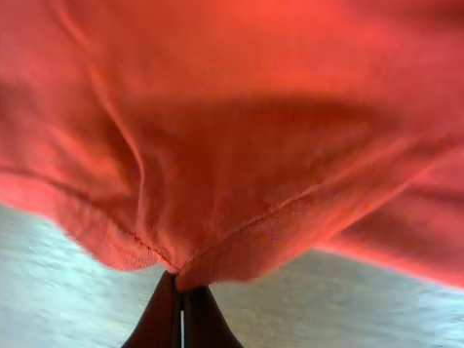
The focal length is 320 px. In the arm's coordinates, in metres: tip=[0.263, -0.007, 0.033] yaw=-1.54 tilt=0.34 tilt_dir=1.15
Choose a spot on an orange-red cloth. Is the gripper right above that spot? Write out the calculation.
Orange-red cloth: at (195, 173)
Spot straight below the gripper: (204, 244)
Offset right in the picture ≈ -0.004 m
Offset up in the picture ≈ 0.026 m
Picture right, in the arm's axes = (cos(yaw), sin(yaw)) = (cos(-1.54), sin(-1.54)) = (0.031, -1.000)
Picture up, in the arm's axes = (-sin(yaw), cos(yaw)) = (1.000, 0.031)
Move = offset right × picture right + offset up × picture up = -0.004 × (0.031, -1.000) + 0.026 × (1.000, 0.031) = (0.026, 0.005) m
Goal = tip + move = (0.263, -0.007) + (0.026, 0.005) = (0.289, -0.002) m
Distance to move = √(0.026² + 0.005²) = 0.026 m
Lined up (within 0.02 m)? 0.026 ≥ 0.02, so no
